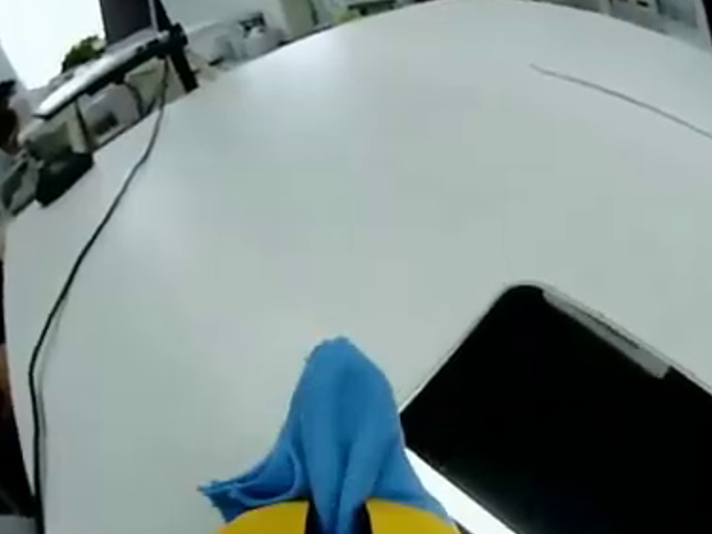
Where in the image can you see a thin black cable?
(84, 251)

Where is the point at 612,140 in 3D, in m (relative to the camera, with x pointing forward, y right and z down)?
(0.259, 0.204, -0.107)

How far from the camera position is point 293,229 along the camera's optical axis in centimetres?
23.2

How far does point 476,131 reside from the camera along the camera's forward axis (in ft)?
0.93

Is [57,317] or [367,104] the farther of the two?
[367,104]

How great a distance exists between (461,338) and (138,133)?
521 mm

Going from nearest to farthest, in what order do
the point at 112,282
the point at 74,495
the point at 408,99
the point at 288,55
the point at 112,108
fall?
the point at 74,495, the point at 112,282, the point at 408,99, the point at 288,55, the point at 112,108

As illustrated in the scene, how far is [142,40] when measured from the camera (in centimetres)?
56.1

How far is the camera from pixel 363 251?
8.14 inches

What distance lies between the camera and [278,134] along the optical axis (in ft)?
1.12

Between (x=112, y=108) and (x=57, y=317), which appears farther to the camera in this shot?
(x=112, y=108)

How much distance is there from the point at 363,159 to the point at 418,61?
25.1cm

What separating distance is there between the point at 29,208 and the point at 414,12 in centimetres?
80.0

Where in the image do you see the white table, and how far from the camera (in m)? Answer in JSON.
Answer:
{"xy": [444, 165], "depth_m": 0.255}

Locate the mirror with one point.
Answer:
[627, 478]

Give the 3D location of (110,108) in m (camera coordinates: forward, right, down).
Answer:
(2.759, -2.026, -1.449)

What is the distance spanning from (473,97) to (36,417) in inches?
16.25

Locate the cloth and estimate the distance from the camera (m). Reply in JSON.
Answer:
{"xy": [329, 419], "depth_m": 0.109}

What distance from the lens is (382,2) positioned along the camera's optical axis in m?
2.82

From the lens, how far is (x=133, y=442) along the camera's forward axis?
5.79 inches

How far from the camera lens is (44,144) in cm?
157.3
